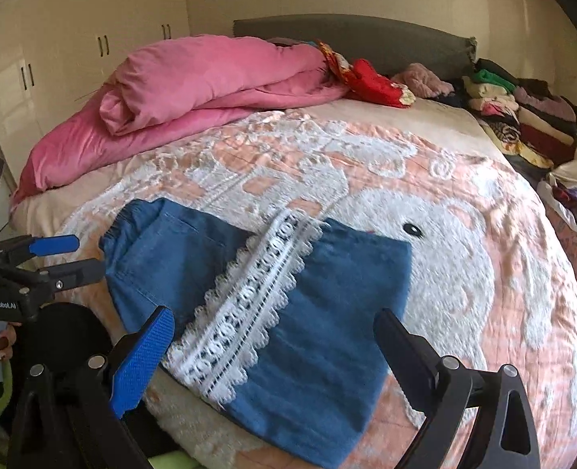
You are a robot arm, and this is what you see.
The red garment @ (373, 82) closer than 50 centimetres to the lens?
no
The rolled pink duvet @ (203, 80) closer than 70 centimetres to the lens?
yes
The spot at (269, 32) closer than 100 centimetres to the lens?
no
